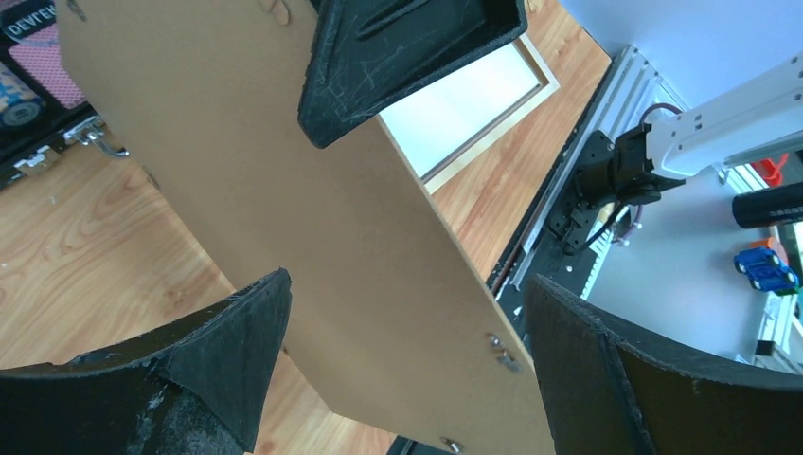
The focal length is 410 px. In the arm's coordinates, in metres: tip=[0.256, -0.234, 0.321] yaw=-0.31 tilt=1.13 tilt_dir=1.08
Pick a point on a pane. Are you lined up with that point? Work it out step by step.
Pane: at (433, 120)
Where the gripper would land, going straight down: (337, 294)
Error right in the image: about 0.152 m
Error up in the image: about 0.236 m
Image right, in the arm's axes = (cos(yaw), sin(yaw)) = (cos(-0.31), sin(-0.31)) = (0.952, -0.305)
Image up, in the arm's axes = (-sin(yaw), cos(yaw)) = (0.305, 0.952)
Move = error right * image right + error up * image up = 0.152 * (0.952, -0.305) + 0.236 * (0.305, 0.952) = (0.217, 0.178) m
New position = tip + move = (0.256, -0.234) + (0.217, 0.178) = (0.473, -0.056) m
Distance to move = sqrt(0.217^2 + 0.178^2) = 0.281 m
Lined up (within 0.02 m)? 0.281 >= 0.02, so no
